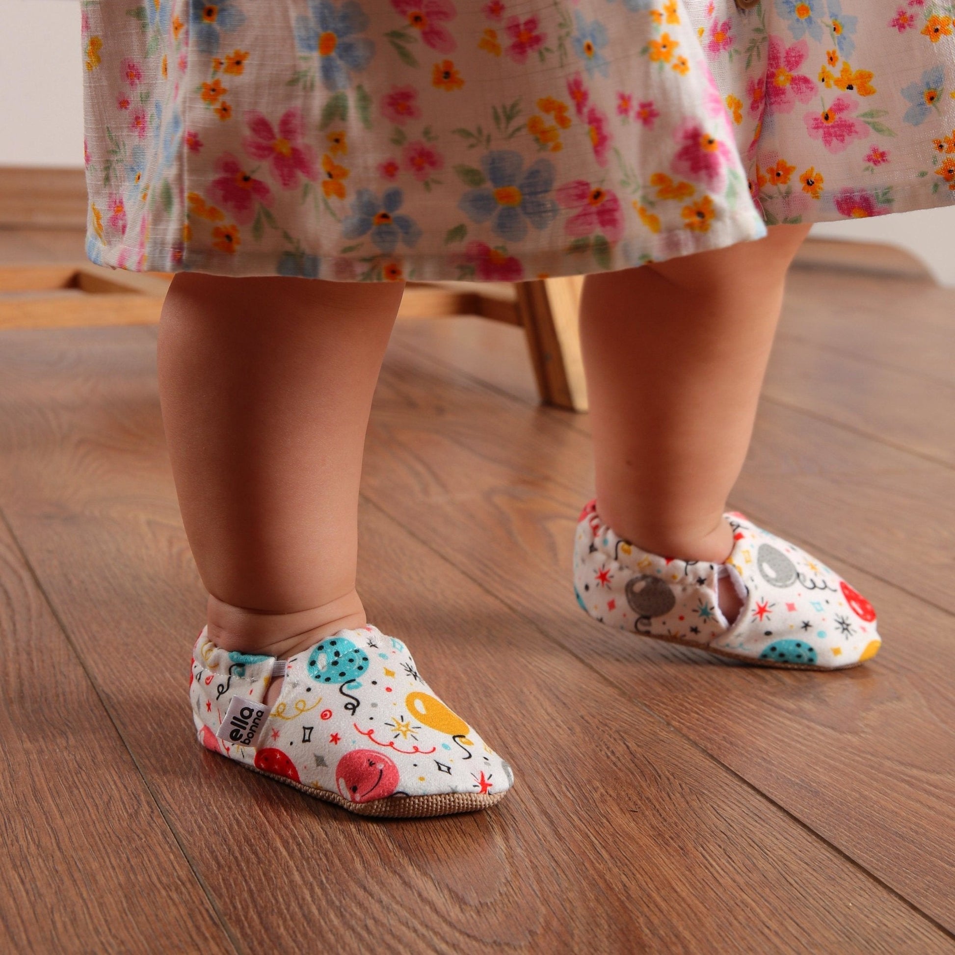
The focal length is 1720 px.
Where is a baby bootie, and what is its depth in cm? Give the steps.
Location: (347, 727)
Opposite edges: (192, 678), (513, 781)
Size in the image = sqrt((513 - 192)^2 + (781 - 678)^2) = 337 px
Real size ≈ 11.8 cm
Distance from the camera = focal length * real size / size in the image = 1720 * 11.8 / 337 = 60.2 cm
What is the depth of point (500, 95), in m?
0.528
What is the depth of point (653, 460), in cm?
70.4
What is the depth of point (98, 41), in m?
0.591
